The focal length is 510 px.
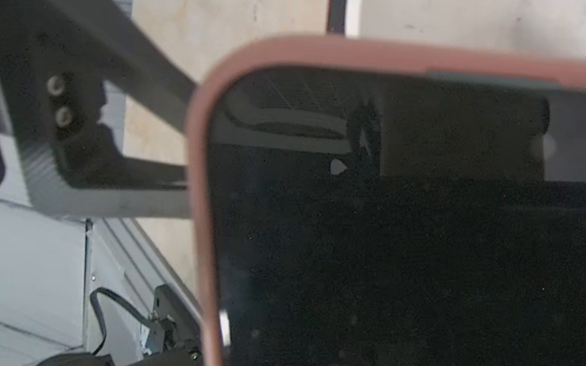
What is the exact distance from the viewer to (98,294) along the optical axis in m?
0.618

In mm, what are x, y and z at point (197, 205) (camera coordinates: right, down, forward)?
(-12, 3, 79)

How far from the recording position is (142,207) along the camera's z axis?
6.14 inches

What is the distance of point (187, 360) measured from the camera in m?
0.513

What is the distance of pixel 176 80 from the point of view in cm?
15.2

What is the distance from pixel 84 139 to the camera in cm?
15.6

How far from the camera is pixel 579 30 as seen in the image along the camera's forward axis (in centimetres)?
19.2

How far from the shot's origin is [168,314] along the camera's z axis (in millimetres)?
551

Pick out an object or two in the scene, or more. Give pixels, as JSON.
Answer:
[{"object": "phone", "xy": [454, 310]}]

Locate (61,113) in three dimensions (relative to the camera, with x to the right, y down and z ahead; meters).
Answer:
(-0.054, -0.016, 0.150)

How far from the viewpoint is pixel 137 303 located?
24.30 inches
